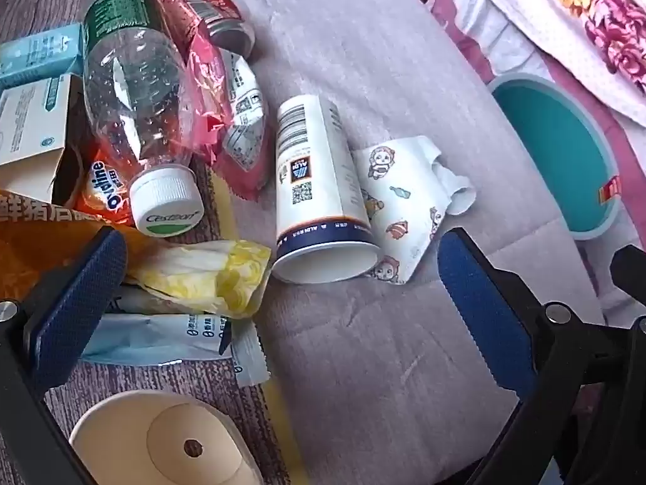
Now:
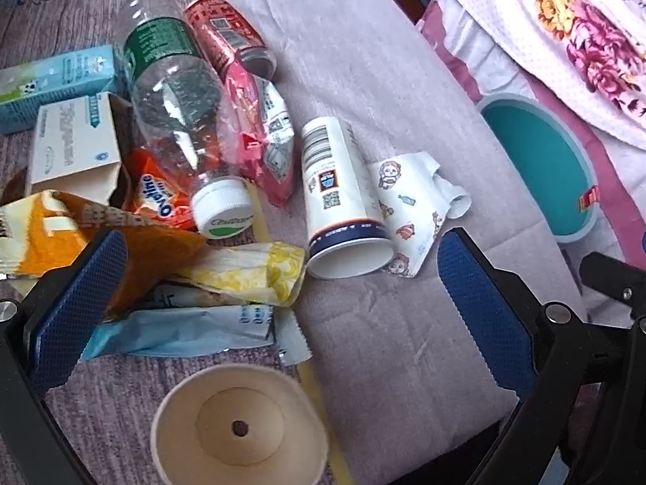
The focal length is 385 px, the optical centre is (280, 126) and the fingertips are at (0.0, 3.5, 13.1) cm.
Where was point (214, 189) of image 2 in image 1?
[152, 179]
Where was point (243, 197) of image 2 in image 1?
[184, 189]
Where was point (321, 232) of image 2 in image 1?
[288, 231]
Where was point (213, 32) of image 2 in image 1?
[184, 4]
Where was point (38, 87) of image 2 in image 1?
[2, 70]
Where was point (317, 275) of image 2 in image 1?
[287, 279]
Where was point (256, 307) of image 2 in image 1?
[206, 318]
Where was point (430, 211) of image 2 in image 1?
[427, 205]
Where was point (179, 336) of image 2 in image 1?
[130, 343]
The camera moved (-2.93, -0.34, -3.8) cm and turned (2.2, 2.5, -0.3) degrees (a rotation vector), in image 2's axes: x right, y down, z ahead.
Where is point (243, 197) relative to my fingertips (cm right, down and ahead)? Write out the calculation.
In image 1: (184, 189)
Lens distortion: small
Without the rotation = (184, 189) rotated by (-2.2, -2.5, 0.3) degrees = (165, 205)
Parallax in x = 165 - 243 = -78 px
Pixels from centre = 165 - 280 = -115 px
Depth = (focal length * move right - pixels from centre * move ahead) / parallax = (385 * (-2.93) - (-115) * (-3.8)) / (-78) = (-1128.05 - 437) / (-78) = -1565.05 / (-78) = 20.1 cm
Right of the camera = (x - centre x) * depth / focal length = (243 - 280) * 20.1 / 385 = -1.9 cm
Down from the camera = (y - centre y) * depth / focal length = (197 - 126) * 20.1 / 385 = 3.7 cm
Offset = (right, down, depth) - fingertips = (-1.9, 3.7, 20.1) - (0.0, 3.5, 13.1) = (-1.9, 0.2, 7.0) cm
Between the fingers? no
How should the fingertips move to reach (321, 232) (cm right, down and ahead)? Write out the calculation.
In image 1: (288, 231)
Lens distortion: small
Without the rotation = (288, 231) rotated by (-2.2, -2.5, 0.3) degrees = (271, 247)
Parallax in x = 271 - 321 = -50 px
Pixels from centre = 271 - 280 = -9 px
Depth = (focal length * move right - pixels from centre * move ahead) / parallax = (385 * (-2.93) - (-9) * (-3.8)) / (-50) = (-1128.05 - 34.2) / (-50) = -1162.25 / (-50) = 23.2 cm
Right of the camera: about 2.6 cm
Down from the camera: about 6.6 cm
Offset = (right, down, depth) - fingertips = (2.6, 6.6, 23.2) - (0.0, 3.5, 13.1) = (2.6, 3.1, 10.1) cm
Between the fingers? no
